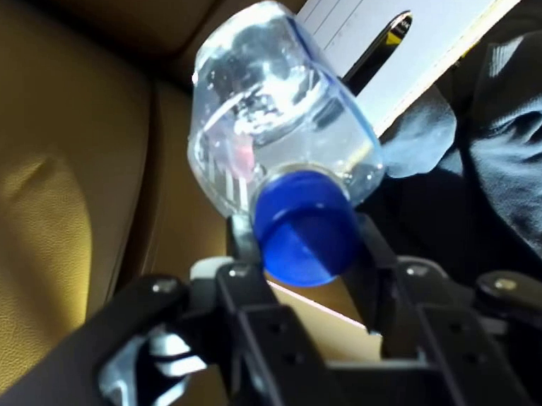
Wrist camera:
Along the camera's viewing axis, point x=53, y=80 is 43 cm out.
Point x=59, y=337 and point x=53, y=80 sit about 23 cm from each other.
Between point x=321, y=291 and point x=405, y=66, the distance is 20 cm.
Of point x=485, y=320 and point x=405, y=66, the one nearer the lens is point x=485, y=320.
